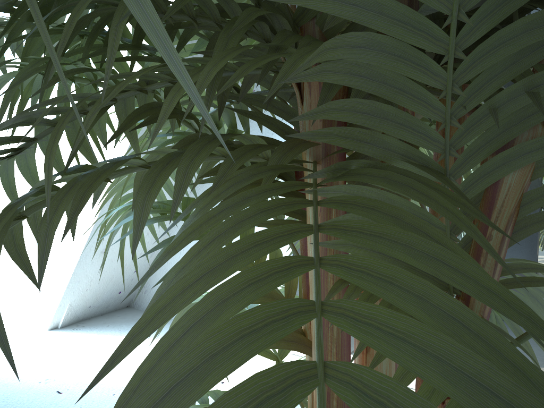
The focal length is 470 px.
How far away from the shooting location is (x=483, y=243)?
0.20 metres

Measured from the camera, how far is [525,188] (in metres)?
0.26

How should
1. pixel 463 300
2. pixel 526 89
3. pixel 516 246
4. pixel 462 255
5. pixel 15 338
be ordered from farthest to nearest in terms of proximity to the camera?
pixel 15 338, pixel 516 246, pixel 463 300, pixel 526 89, pixel 462 255

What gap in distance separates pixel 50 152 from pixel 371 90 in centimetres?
17

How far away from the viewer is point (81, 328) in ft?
7.01

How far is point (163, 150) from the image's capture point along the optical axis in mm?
295

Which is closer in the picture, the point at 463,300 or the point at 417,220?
the point at 417,220

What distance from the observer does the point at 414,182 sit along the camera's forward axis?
22cm

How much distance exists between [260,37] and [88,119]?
15cm

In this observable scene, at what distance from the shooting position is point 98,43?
0.45 meters

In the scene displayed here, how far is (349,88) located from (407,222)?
139mm

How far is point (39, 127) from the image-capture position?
32 cm

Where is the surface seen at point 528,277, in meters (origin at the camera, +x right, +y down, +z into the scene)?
(0.20, 0.06, 0.37)

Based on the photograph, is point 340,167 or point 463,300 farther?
point 463,300

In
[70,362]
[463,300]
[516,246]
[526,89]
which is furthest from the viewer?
[70,362]

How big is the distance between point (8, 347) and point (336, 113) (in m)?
0.21

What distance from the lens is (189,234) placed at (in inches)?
8.6

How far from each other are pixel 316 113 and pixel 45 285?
217cm

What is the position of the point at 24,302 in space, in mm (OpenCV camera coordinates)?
(-1158, 459, 2206)

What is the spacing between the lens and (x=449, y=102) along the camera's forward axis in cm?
22

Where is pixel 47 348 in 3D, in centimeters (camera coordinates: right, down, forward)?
(-91, 59, 191)

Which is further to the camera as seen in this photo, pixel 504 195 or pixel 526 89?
pixel 504 195

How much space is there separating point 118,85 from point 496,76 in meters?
0.18
